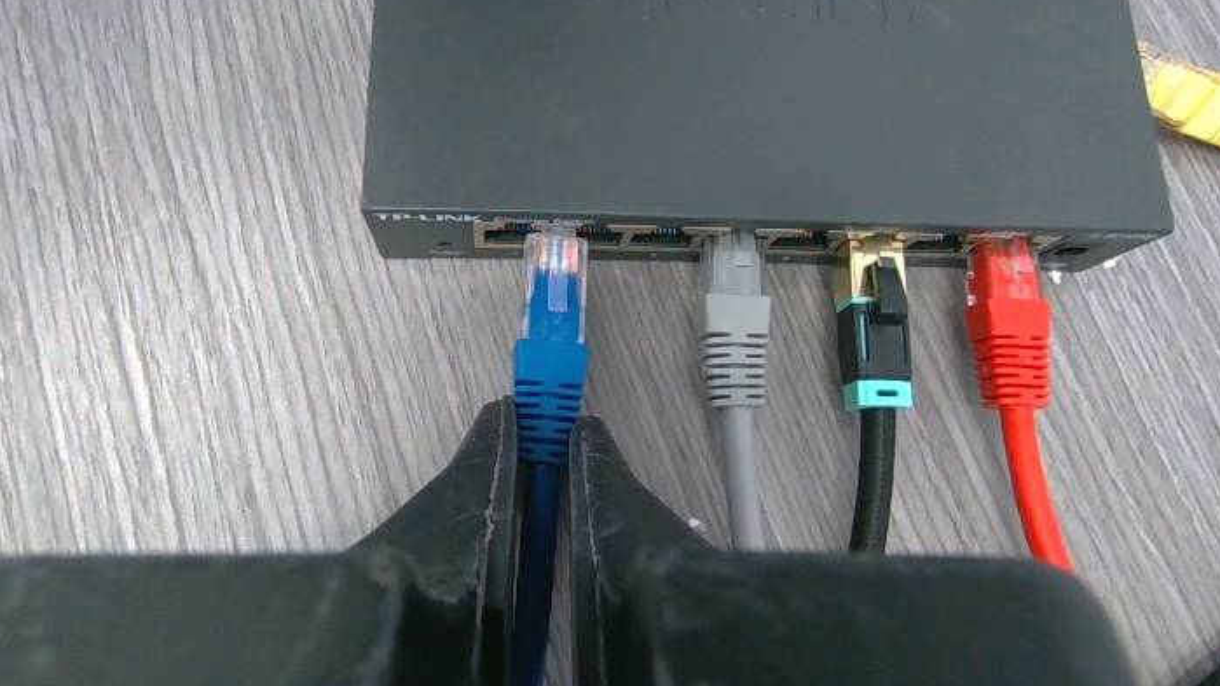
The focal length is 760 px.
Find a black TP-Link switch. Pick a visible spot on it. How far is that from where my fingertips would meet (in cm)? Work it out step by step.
Where the fingertips would meet: pixel (547, 428), depth ≈ 14.9 cm
Black TP-Link switch: pixel (653, 82), depth ≈ 14.2 cm
Ahead = object depth - fingertip depth = 14.2 - 14.9 = -0.7 cm
Right of the fingertips ≈ 2.0 cm
Down from the fingertips ≈ -6.6 cm
Total distance = √(ahead² + right² + down²) = √((-0.7)² + 2.0² + (-6.6)²) = 6.9 cm
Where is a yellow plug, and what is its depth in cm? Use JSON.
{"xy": [1213, 112], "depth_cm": 17.1}
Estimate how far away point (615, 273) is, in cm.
16.2
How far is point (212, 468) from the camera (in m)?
0.146
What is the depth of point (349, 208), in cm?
16.1
